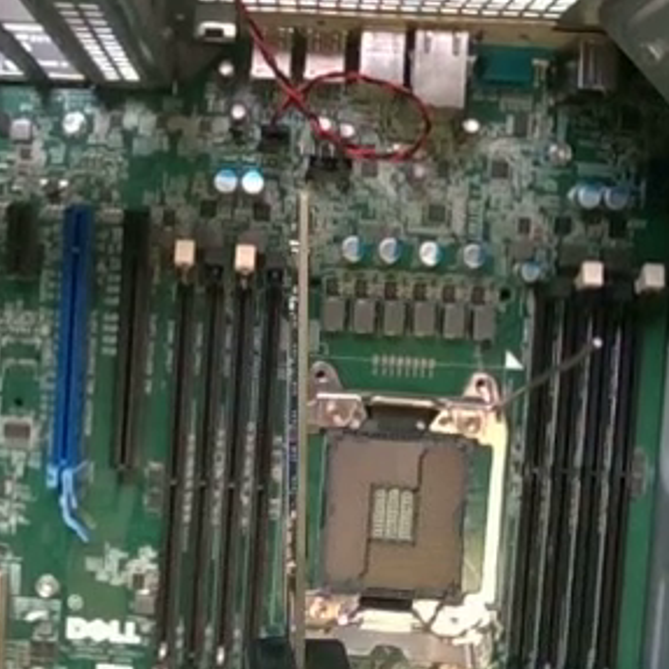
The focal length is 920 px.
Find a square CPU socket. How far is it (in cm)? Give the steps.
Position in the image: (395, 493)
Opposite edges: (389, 594), (398, 440)
Size in the image = √((398 − 389)² + (594 − 440)²) = 154 px
Real size ≈ 5.4 cm
Depth = focal length × real size / size in the image = 920 × 5.4 / 154 = 32.3 cm
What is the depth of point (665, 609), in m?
0.311
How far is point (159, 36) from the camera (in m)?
0.289
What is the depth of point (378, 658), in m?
0.323
